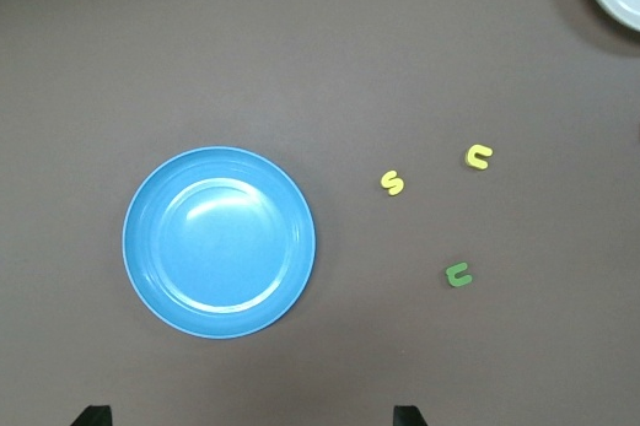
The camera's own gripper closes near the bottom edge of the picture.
Q: Give me the range from the camera to the blue plate located at column 219, row 237. Reply in plain English.
A: That's 50.8cm.
Q: To grab the blue plate located at column 219, row 237, do I steer left or right? Reply in plain English.
A: I'd say left.
